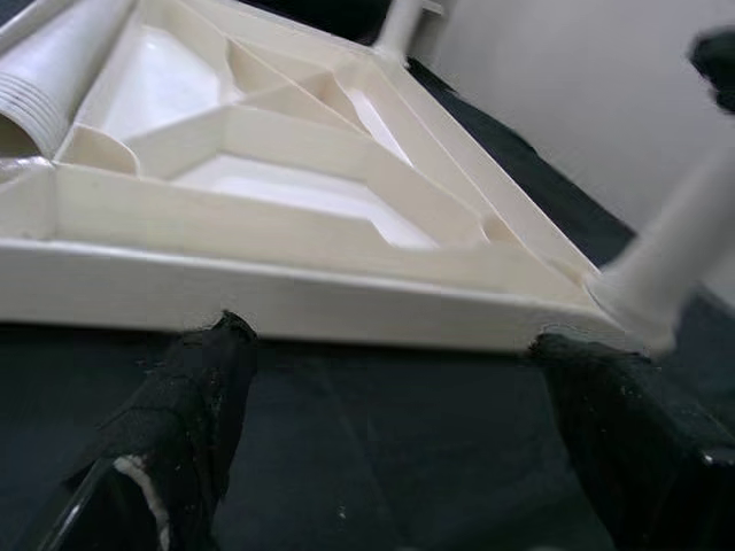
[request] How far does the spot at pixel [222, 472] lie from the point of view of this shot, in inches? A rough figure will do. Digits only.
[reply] 3
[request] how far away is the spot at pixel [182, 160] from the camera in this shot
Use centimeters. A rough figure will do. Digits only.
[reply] 24
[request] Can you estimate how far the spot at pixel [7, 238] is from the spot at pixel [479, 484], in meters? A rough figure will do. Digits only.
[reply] 0.17
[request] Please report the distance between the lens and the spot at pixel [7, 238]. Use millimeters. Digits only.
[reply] 130
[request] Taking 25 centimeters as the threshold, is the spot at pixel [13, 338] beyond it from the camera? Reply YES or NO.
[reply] NO
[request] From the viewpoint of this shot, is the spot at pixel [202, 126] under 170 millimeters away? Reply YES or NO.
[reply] NO
